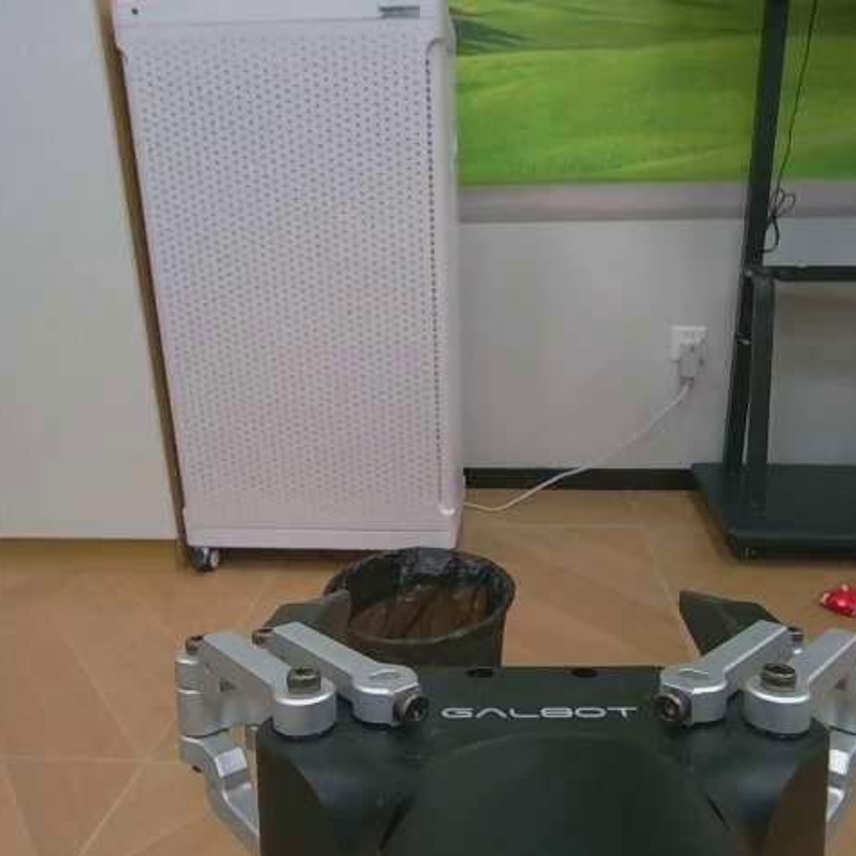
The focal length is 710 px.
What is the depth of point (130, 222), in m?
1.285
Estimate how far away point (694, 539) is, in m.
1.624
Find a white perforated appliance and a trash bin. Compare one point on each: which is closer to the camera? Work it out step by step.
White perforated appliance: at (294, 118), depth: about 121.8 cm
Trash bin: at (428, 608), depth: about 97.6 cm
Depths: 97.6 < 121.8
Closer to the camera: trash bin
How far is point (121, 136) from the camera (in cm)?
124.6
